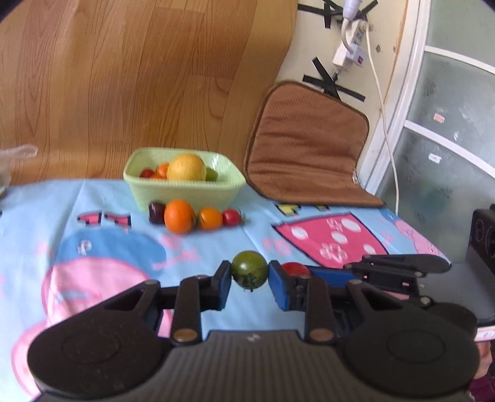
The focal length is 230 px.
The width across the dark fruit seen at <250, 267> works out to 2.5 centimeters.
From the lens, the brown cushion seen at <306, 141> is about 52.7 centimeters away.
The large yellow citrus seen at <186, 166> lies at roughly 31.1 centimeters from the camera.
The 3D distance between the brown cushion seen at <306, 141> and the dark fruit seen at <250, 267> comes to 45.5 centimeters.
